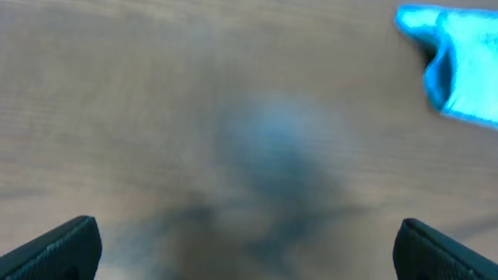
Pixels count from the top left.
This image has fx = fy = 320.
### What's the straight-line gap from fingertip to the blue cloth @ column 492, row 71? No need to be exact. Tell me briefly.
My estimate: 30 cm.

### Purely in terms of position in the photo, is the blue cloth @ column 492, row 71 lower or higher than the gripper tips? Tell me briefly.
In the photo, the blue cloth @ column 492, row 71 appears higher than the gripper tips.

